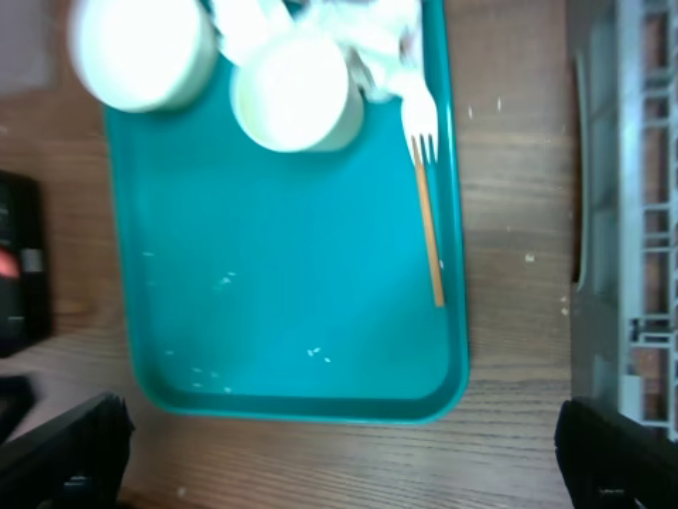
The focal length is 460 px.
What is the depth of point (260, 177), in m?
0.384
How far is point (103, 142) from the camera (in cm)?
43.6
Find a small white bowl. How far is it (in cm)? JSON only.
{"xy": [143, 44], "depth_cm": 38.2}
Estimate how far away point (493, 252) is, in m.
0.337
